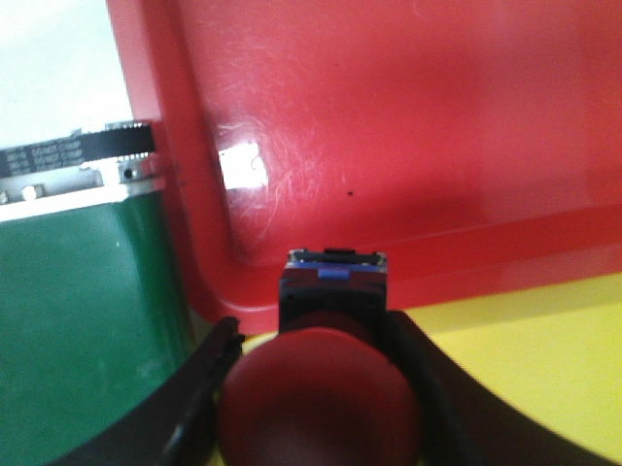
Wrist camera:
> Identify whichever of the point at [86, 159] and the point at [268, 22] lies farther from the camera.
The point at [268, 22] sits farther back.
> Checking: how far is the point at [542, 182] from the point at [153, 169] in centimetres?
Close to 18.3 centimetres.
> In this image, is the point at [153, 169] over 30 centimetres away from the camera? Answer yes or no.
no
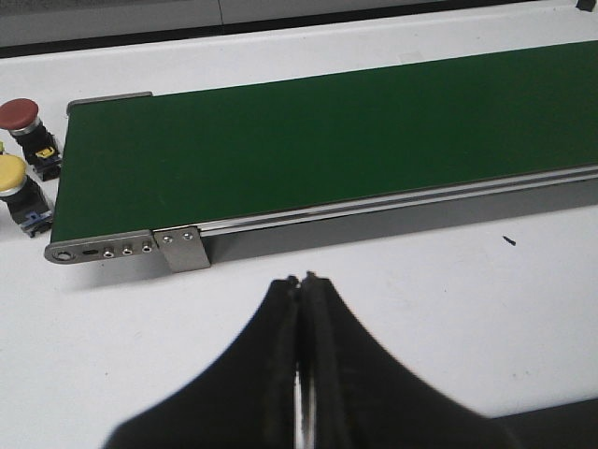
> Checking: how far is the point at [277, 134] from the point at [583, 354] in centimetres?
Close to 31.4 centimetres.
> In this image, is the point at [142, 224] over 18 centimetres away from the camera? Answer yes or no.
yes
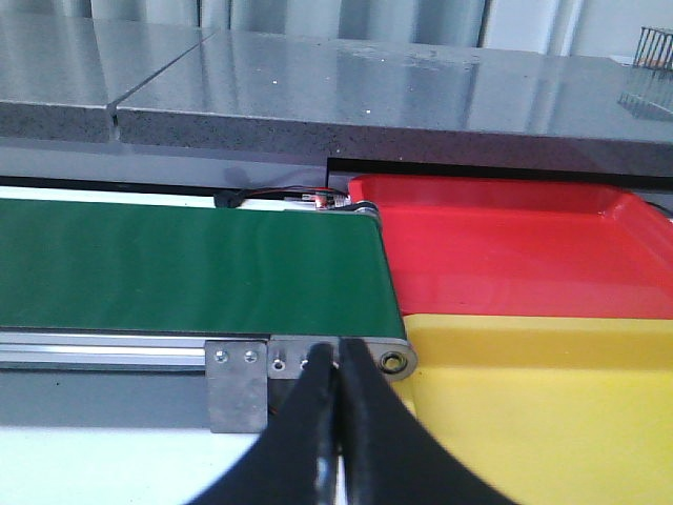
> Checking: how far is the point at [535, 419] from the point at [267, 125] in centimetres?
Close to 37.4 centimetres.
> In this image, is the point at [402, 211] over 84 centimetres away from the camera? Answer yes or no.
no
